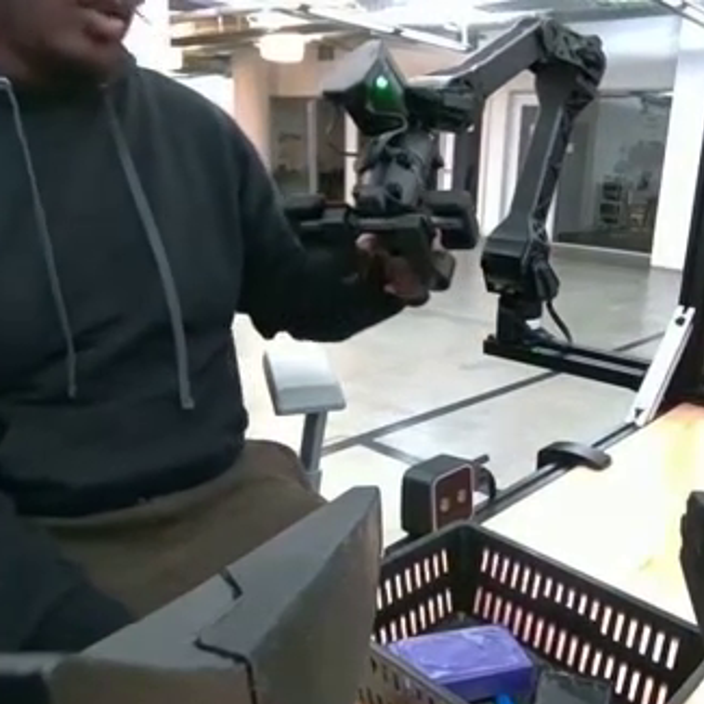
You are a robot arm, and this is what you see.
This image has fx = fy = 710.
- Work out how much the end effector should move sideways and vertically to point at the tray located at (460,581).
- 1.0 centimeters to the left, then 17.7 centimeters down
- need to line the fingers up with the dark hoodie located at (40,237), which way, left or right?
- left
- how far do the fingers have to go forward to get to the dark hoodie located at (40,237)
- 34.5 centimeters
- Tell me whether the jaws would still fall short of the tray located at (460,581) once pushed 40 centimeters along their axis.
- nope
